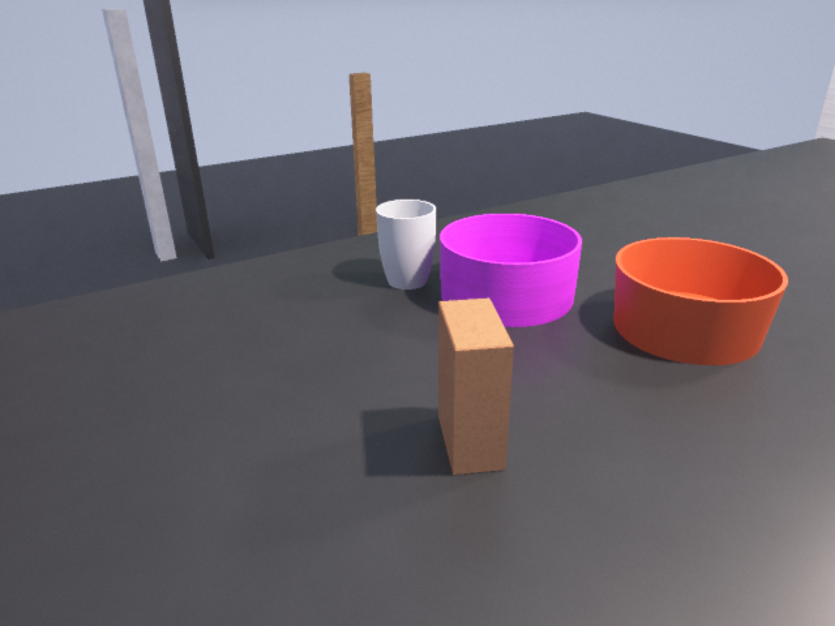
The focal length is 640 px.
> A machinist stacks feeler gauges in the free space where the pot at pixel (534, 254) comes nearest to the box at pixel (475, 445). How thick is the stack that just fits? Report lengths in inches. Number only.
4.6
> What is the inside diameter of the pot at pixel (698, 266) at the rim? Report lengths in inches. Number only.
4.5
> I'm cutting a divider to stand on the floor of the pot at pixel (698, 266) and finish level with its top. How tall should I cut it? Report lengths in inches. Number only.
1.9
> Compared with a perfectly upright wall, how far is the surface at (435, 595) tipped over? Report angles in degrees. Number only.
90
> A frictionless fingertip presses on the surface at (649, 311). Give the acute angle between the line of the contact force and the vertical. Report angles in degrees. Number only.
84
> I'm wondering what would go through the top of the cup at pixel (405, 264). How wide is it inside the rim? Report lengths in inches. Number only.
2.0
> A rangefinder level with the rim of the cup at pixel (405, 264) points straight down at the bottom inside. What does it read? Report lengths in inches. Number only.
2.7
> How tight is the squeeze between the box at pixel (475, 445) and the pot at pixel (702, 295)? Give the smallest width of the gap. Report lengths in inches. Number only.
5.6
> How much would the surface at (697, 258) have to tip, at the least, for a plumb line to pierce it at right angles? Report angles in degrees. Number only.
84
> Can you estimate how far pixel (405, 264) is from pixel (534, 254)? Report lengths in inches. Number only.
5.0
